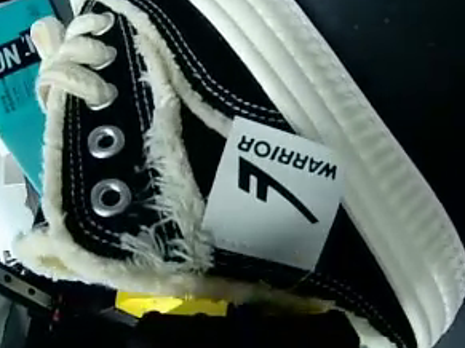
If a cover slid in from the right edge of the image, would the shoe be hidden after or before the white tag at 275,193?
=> after
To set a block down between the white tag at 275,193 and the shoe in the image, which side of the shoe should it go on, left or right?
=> right
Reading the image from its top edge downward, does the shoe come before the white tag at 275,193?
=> yes
